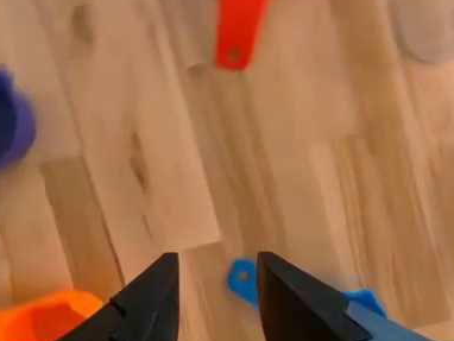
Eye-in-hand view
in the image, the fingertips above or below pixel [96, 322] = above
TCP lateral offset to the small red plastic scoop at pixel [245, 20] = 0.035 m right
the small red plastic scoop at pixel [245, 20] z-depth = 0.296 m
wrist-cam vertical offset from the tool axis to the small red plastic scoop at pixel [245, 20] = 0.082 m up
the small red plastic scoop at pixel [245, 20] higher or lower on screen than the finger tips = higher
